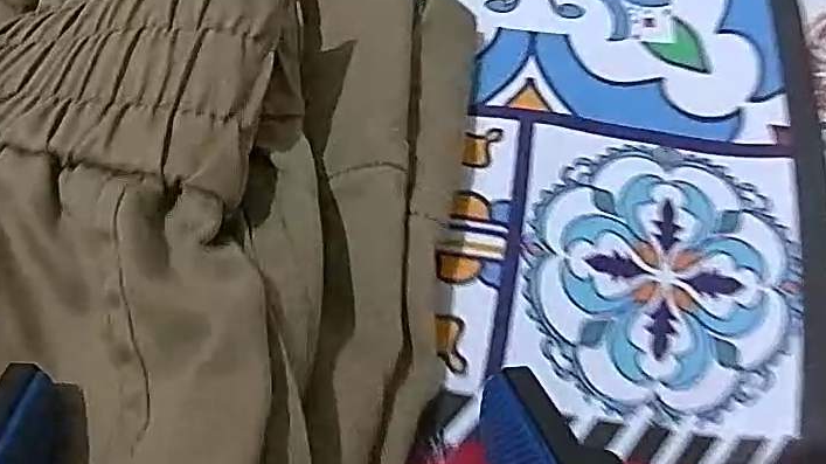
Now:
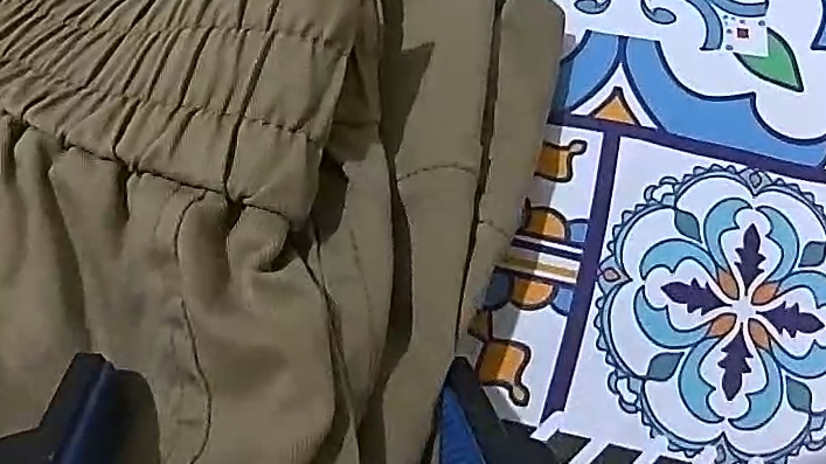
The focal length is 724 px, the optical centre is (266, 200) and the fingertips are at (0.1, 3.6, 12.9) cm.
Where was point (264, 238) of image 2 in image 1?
[201, 219]
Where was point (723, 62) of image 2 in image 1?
[631, 50]
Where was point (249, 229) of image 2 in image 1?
[186, 210]
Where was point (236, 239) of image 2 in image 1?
[174, 219]
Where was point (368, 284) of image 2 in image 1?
[301, 262]
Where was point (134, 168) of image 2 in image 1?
[68, 162]
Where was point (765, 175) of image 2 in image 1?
[677, 153]
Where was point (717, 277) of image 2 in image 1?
[637, 248]
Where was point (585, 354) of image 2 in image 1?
[518, 324]
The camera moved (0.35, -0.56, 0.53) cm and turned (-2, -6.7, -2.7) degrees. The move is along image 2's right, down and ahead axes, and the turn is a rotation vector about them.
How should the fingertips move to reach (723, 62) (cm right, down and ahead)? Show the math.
Match in image 1: (631, 50)
Lens distortion: too large to triangulate
Depth ~ 14.0 cm
Right of the camera ~ 10.5 cm
Down from the camera ~ -3.2 cm
Offset = (right, down, depth) - fingertips = (10.5, -3.2, 14.0) - (0.1, 3.6, 12.9) = (10.4, -6.8, 1.1) cm
If I closed now, would that point be between the fingertips? no
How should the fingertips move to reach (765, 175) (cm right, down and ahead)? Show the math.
Match in image 1: (677, 153)
Lens distortion: too large to triangulate
Depth ~ 12.6 cm
Right of the camera ~ 10.6 cm
Down from the camera ~ -0.5 cm
Offset = (right, down, depth) - fingertips = (10.6, -0.5, 12.6) - (0.1, 3.6, 12.9) = (10.5, -4.1, -0.3) cm
If I closed now, would that point be between the fingertips? no
